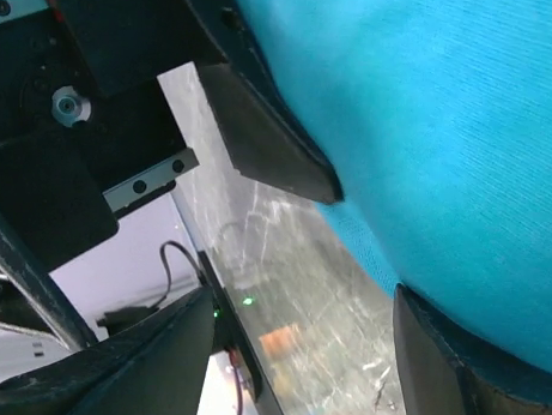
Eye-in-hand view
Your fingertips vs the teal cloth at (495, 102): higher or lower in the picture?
In the picture, the fingertips appear lower than the teal cloth at (495, 102).

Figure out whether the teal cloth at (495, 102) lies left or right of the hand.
Right, that's it.

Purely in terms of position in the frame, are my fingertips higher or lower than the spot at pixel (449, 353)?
The fingertips are higher in the frame.

